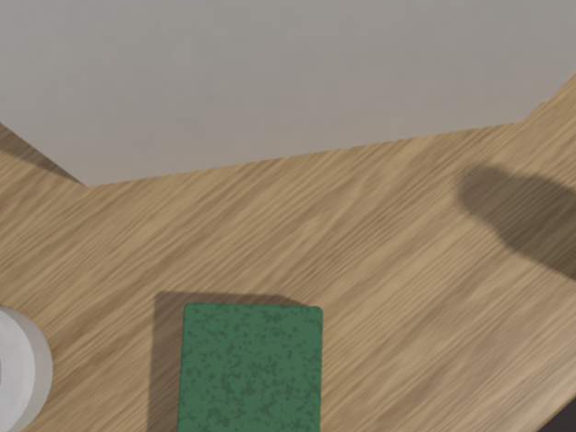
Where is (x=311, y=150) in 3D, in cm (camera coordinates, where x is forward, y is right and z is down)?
(41.9, 1.3, -3.6)

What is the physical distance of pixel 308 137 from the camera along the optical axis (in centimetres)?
39.2

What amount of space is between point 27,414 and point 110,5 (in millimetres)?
241

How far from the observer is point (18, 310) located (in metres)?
0.415

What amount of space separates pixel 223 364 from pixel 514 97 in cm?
19.3

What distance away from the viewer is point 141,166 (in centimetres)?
40.0

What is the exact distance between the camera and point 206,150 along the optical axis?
15.31 inches

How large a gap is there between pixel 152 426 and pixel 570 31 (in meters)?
0.276

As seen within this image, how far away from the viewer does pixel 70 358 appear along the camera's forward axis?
41.0 cm

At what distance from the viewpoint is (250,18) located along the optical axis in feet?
0.800

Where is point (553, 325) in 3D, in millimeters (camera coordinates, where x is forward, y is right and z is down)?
(408, 140, 58)

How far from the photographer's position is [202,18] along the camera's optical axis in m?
0.239

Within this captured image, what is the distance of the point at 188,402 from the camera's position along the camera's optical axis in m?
0.375

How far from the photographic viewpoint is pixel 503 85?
1.164 feet

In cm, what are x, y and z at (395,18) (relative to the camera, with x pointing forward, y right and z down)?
(26.0, 3.6, -6.7)

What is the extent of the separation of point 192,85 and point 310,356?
0.153 meters
